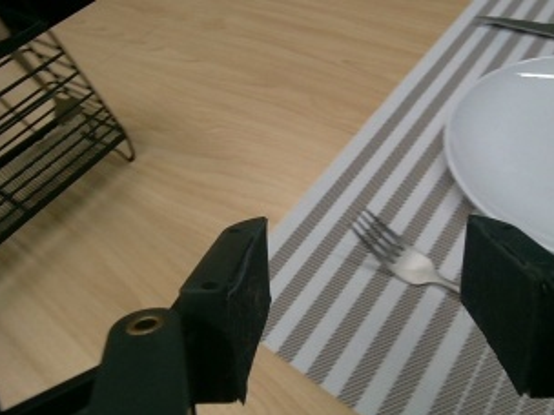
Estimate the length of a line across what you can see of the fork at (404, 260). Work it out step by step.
Real size: about 1.9 cm
Edges: (394, 271), (414, 250)
Size in pixels = sqrt((414 - 394)^2 + (271 - 250)^2) = 29 px
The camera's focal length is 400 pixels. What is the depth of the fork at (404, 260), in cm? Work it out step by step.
Distance = focal length * real size / size in pixels = 400 * 1.9 / 29 = 26.2 cm
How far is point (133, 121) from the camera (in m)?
0.39
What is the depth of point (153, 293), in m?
0.27
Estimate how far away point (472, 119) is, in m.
0.31
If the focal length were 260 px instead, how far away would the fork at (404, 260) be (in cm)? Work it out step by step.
Distance = focal length * real size / size in pixels = 260 * 1.9 / 29 = 17.0 cm
